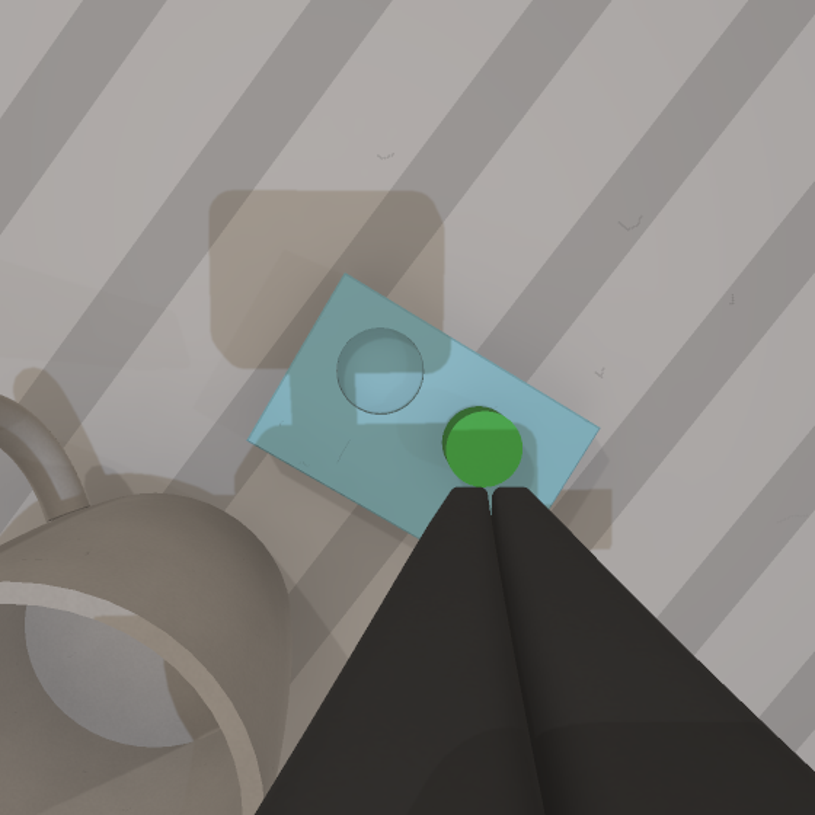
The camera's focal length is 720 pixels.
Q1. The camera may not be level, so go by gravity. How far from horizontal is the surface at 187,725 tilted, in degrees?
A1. 0

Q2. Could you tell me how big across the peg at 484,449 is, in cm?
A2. 1.8

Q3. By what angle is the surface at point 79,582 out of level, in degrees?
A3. 90

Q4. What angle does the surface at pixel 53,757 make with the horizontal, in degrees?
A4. 85

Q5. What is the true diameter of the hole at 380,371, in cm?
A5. 2.1

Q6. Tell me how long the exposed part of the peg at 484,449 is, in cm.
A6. 1.0

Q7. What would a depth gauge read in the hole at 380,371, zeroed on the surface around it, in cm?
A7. 0.4

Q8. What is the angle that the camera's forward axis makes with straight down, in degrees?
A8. 7

